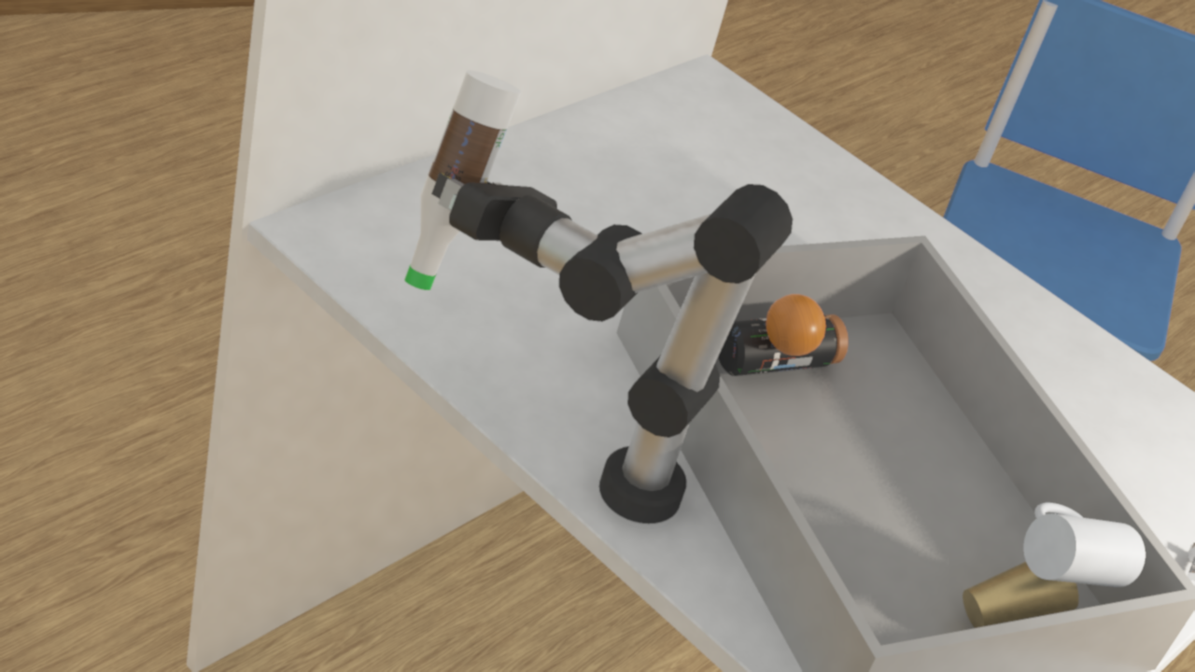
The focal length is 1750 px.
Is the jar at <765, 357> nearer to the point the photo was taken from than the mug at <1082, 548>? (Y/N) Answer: N.
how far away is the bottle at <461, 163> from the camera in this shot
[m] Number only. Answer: 1.79
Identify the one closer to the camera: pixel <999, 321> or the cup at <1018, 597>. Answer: cup at <1018, 597>
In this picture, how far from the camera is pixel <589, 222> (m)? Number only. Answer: 2.28
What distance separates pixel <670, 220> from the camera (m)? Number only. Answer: 2.32
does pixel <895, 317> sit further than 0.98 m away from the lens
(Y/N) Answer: Y.
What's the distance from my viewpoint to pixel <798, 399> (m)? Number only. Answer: 2.09
